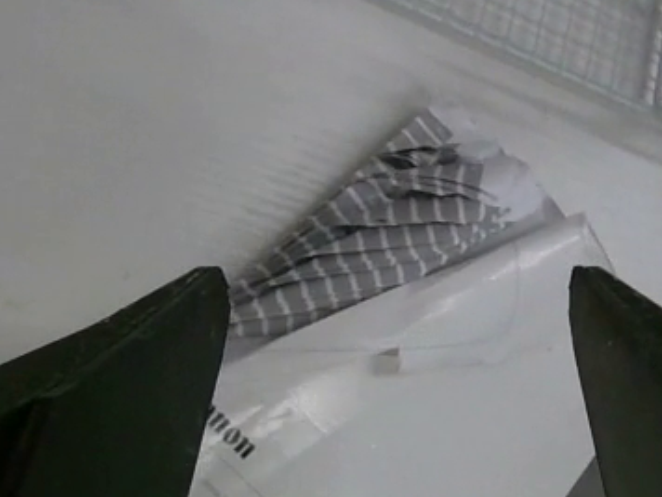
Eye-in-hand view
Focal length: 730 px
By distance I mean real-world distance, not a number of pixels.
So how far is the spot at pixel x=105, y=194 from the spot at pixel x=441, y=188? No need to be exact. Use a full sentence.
A string stretched from the spot at pixel x=105, y=194 to the spot at pixel x=441, y=188 would measure 0.11 m.

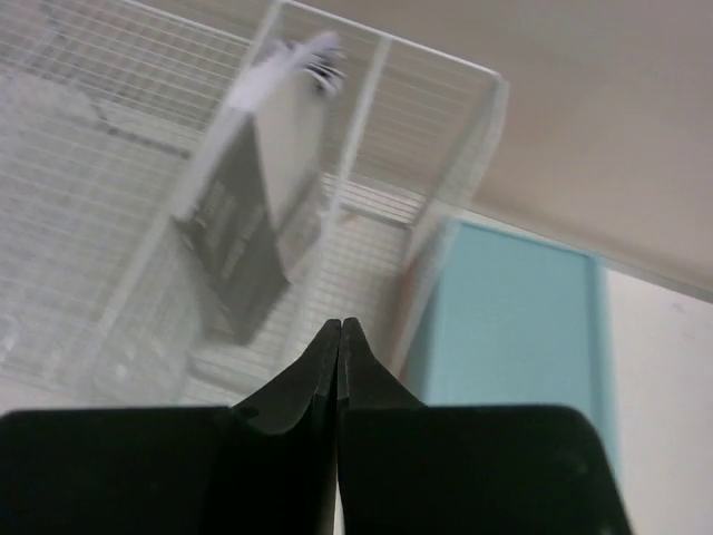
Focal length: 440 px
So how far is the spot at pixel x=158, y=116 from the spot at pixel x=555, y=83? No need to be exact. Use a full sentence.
A string stretched from the spot at pixel x=158, y=116 to the spot at pixel x=555, y=83 would measure 0.46 m.

